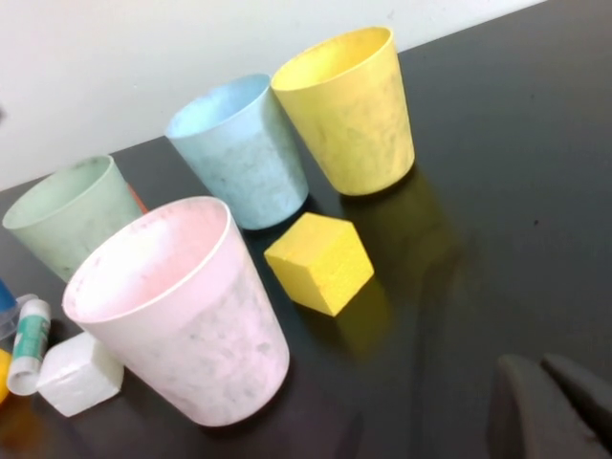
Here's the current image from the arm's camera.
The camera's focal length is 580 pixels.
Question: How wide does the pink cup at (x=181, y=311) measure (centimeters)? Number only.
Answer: 6.7

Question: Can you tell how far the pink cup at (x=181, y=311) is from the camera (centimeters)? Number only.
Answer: 21.3

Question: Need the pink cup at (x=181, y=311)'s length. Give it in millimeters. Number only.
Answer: 105

